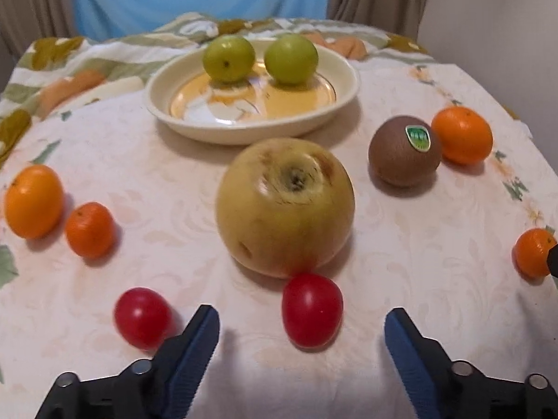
**Which of the two, the red tomato at (312, 309) or the big yellow apple, is physically smaller?
A) the big yellow apple B) the red tomato**
B

**in the photo, does the big yellow apple have to go down or up to get to the red tomato at (312, 309)?
A) down B) up**
A

